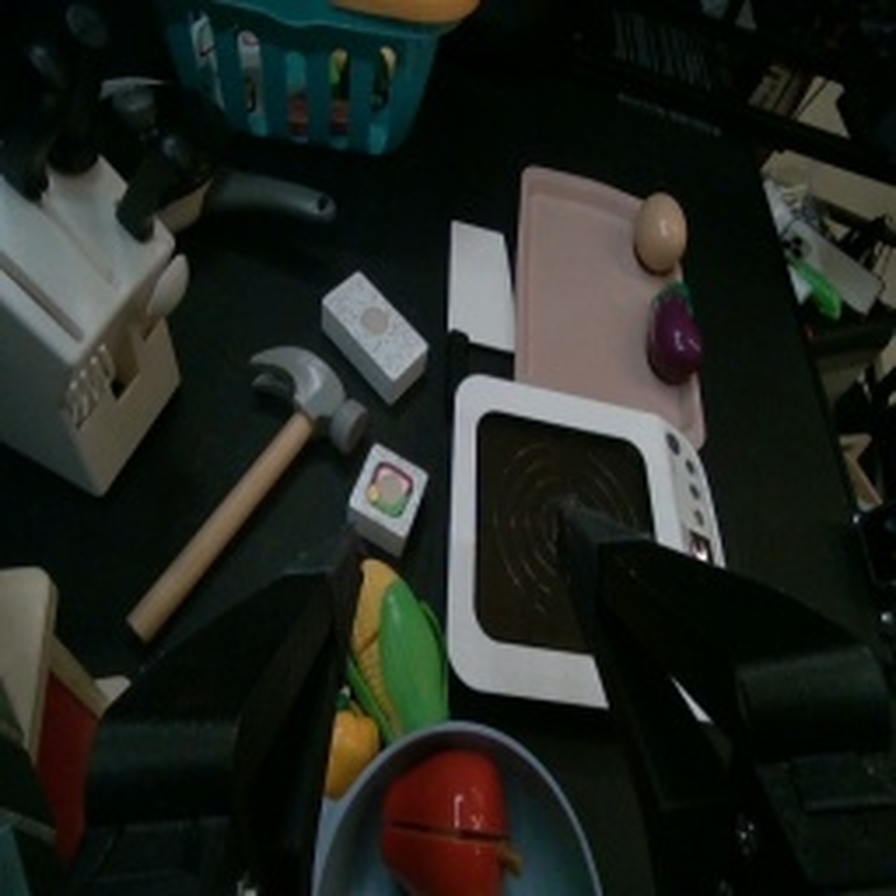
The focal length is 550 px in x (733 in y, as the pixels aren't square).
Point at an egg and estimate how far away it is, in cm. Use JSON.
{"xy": [659, 232], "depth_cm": 45.8}
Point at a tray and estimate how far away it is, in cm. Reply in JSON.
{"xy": [561, 246], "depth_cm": 46.8}
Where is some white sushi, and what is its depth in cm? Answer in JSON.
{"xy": [376, 334], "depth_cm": 36.4}
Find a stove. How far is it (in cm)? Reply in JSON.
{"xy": [579, 491], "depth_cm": 33.4}
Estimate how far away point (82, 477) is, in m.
0.290
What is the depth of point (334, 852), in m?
0.218
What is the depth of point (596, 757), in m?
0.303
